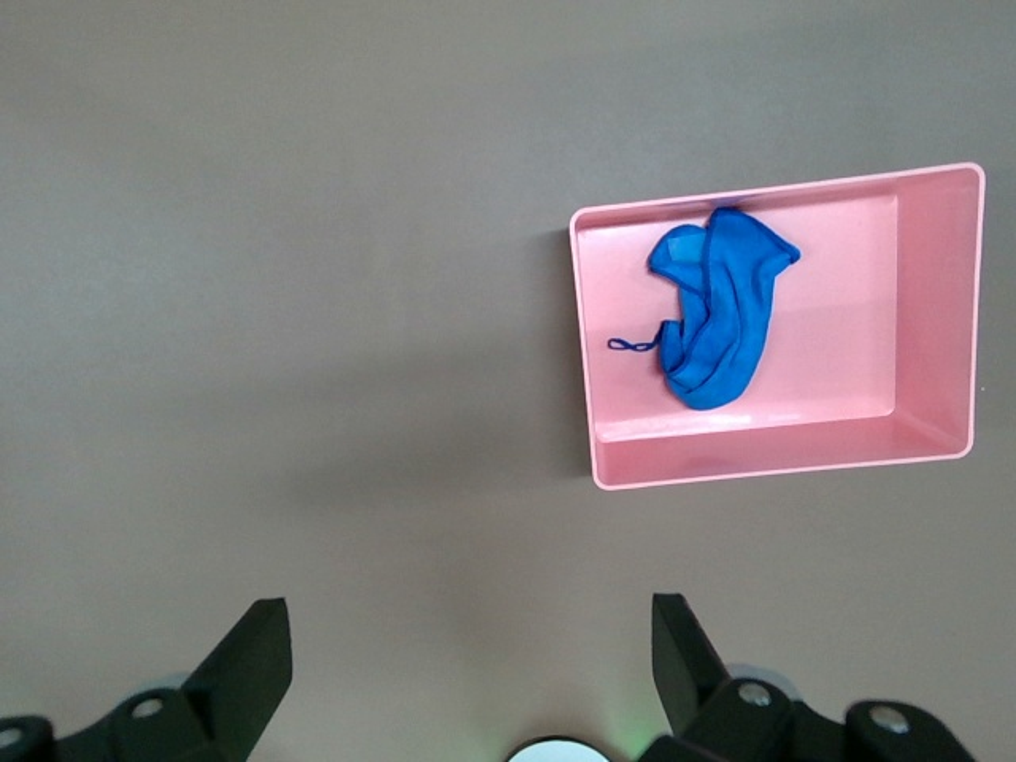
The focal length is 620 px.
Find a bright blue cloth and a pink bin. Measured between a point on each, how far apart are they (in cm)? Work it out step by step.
Bright blue cloth: at (724, 265), depth ≈ 56.8 cm
Pink bin: at (862, 381), depth ≈ 60.3 cm
Gap across the image ≈ 18.4 cm
Depth gap = 60.3 − 56.8 = 3.5 cm
Total distance = √(gap across the image² + depth gap²) = √(18.4² + 3.5²) = 18.7 cm
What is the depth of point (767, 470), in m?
0.54
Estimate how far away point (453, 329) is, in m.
0.61
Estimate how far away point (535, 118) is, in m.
0.56
